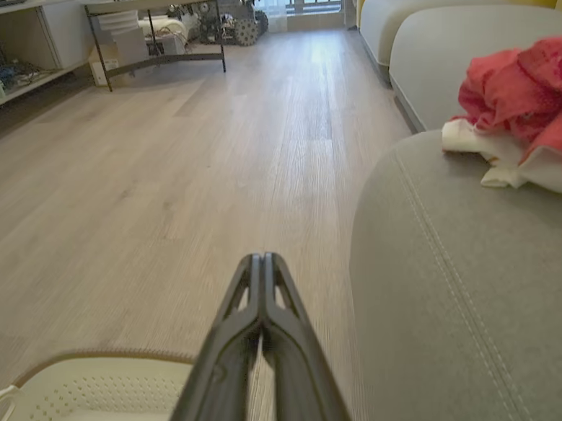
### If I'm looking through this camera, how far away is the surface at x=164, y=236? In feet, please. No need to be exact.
Roughly 3 ft.

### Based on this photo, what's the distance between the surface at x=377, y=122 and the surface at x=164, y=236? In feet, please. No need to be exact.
Roughly 3 ft.

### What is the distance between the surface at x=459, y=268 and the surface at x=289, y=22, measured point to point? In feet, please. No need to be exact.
That's roughly 12 ft.

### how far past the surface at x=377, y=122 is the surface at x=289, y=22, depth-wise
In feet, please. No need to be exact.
7 ft, approximately.

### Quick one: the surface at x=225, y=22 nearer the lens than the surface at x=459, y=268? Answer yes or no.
No

